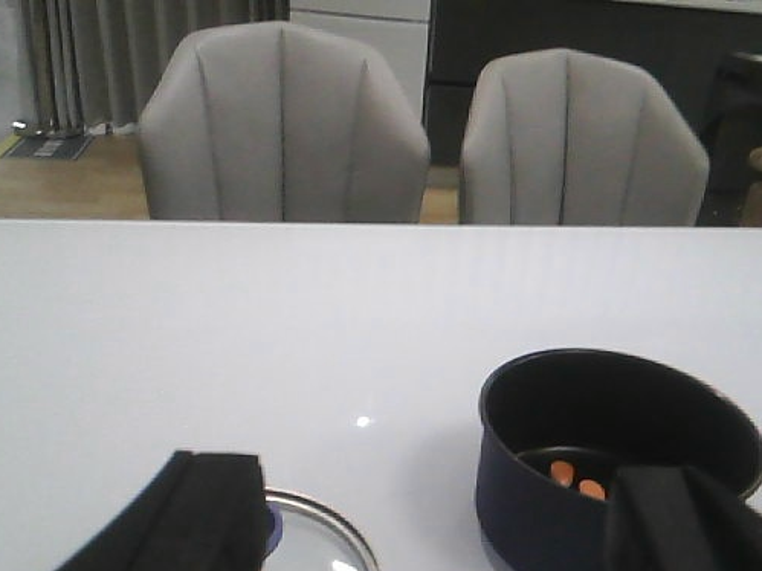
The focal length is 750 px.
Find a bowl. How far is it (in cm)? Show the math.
Position in the image: (585, 408)
Endpoints: (490, 541), (691, 376)
Size in pixels = √((691 − 490)² + (541 − 376)²) = 260 px
Physical size ≈ 16.7 cm
Depth = focal length × physical size / size in pixels = 750 × 16.7 / 260 = 48.2 cm
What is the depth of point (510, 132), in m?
1.27
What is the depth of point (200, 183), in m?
1.15
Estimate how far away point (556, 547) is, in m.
0.42
